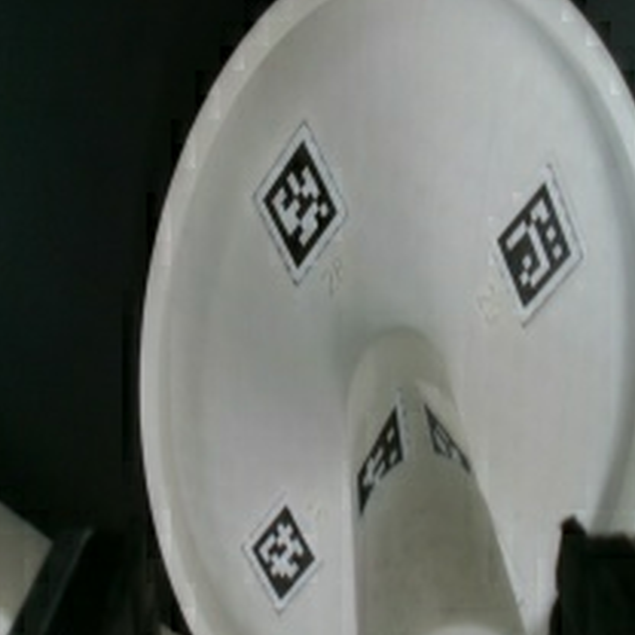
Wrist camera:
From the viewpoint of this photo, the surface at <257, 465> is 20 cm away.
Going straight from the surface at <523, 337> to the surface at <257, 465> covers 11 cm.
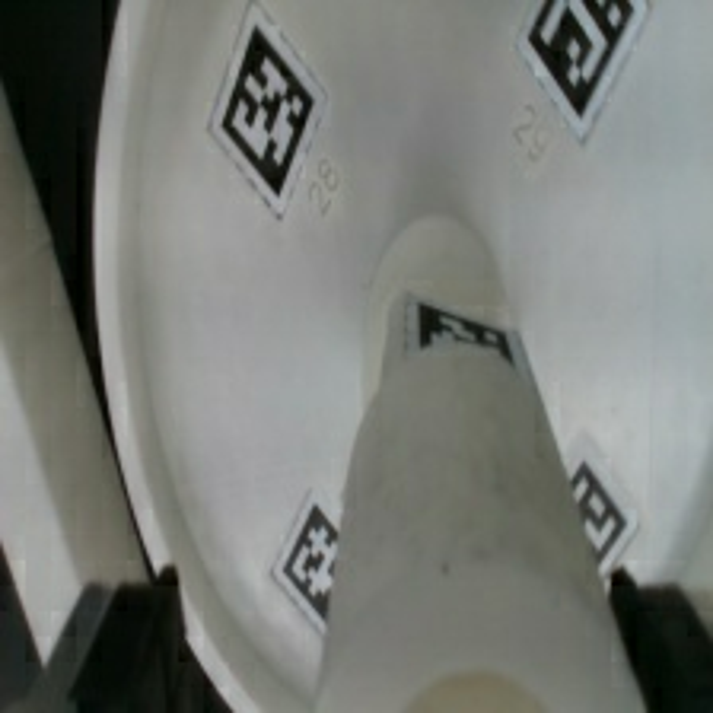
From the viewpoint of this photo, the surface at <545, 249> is 15 cm away.
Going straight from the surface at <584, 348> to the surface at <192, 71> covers 12 cm.
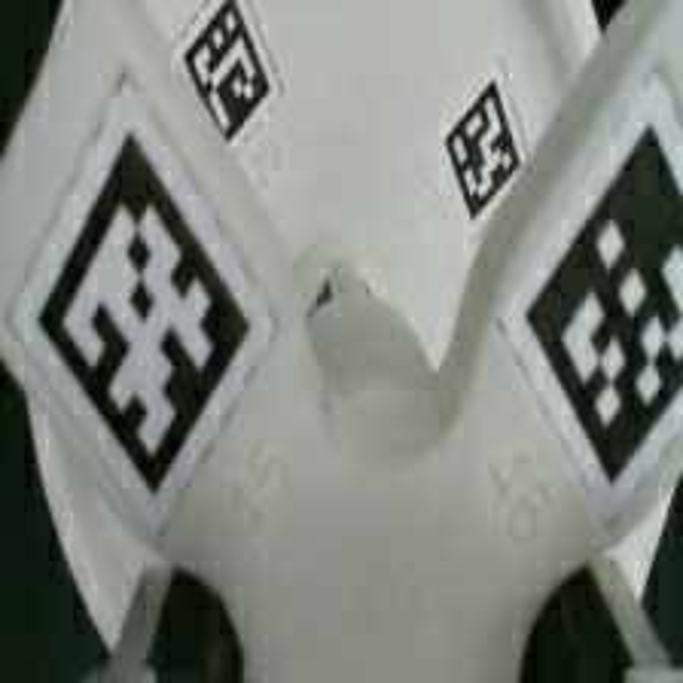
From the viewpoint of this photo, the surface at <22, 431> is 17 cm away.
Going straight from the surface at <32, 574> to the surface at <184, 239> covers 18 cm.
